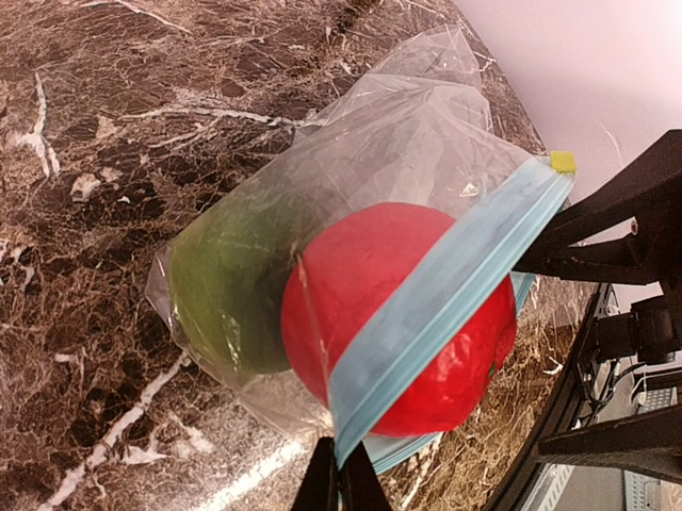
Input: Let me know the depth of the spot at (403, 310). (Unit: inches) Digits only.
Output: 2.6
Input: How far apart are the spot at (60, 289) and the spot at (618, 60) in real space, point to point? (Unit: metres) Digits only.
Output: 0.740
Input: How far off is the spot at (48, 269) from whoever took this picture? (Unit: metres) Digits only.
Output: 0.131
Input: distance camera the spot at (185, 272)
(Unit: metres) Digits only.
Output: 0.163
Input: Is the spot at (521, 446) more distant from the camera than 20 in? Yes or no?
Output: No.
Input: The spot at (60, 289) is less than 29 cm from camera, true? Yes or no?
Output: Yes.
